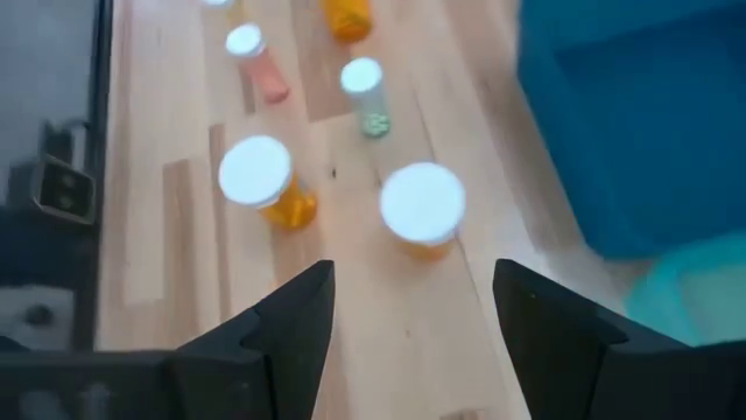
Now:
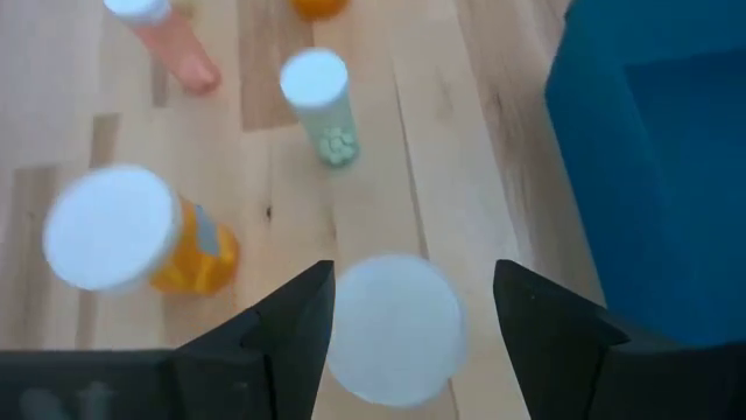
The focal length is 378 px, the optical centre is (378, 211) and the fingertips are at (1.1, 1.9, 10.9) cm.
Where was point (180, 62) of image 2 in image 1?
[265, 82]
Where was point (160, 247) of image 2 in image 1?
[284, 181]
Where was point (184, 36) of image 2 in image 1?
[270, 64]
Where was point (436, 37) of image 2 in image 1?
[437, 43]
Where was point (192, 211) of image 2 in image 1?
[294, 167]
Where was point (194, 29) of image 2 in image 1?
[272, 60]
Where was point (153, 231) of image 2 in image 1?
[279, 172]
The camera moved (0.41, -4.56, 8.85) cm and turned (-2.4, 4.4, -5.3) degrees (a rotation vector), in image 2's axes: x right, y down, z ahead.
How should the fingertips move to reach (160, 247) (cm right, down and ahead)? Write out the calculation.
In image 1: (284, 181)
Lens distortion: small
Without the rotation = (284, 181) rotated by (2.4, -4.4, 5.3) degrees = (256, 154)
Parallax in x = 256 - 160 = 96 px
Pixels from centre = 256 - 378 = -122 px
Depth = (focal length · move right - pixels from centre · move ahead) / parallax = (378 · 0.41 - (-122) · 8.85) / 96 = (154.98 - (-1079.7)) / 96 = 1234.68 / 96 = 12.9 cm
Right of the camera = (x - centre x) · depth / focal length = (160 - 378) · 12.9 / 378 = -7.4 cm
Down from the camera = (y - centre y) · depth / focal length = (247 - 211) · 12.9 / 378 = 1.2 cm
Offset = (right, down, depth) - fingertips = (-7.4, 1.2, 12.9) - (1.1, 1.9, 10.9) = (-8.5, -0.7, 2.0) cm
Between the fingers? no
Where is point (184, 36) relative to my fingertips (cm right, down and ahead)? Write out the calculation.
In image 1: (270, 64)
Lens distortion: small
Without the rotation = (270, 64) rotated by (2.4, -4.4, 5.3) degrees = (251, 30)
Parallax in x = 251 - 184 = 67 px
Pixels from centre = 251 - 378 = -127 px
Depth = (focal length · move right - pixels from centre · move ahead) / parallax = (378 · 0.41 - (-127) · 8.85) / 67 = (154.98 - (-1123.95)) / 67 = 1278.93 / 67 = 19.1 cm
Right of the camera = (x - centre x) · depth / focal length = (184 - 378) · 19.1 / 378 = -9.8 cm
Down from the camera = (y - centre y) · depth / focal length = (36 - 211) · 19.1 / 378 = -8.8 cm
Offset = (right, down, depth) - fingertips = (-9.8, -8.8, 19.1) - (1.1, 1.9, 10.9) = (-10.9, -10.7, 8.2) cm
Between the fingers? no
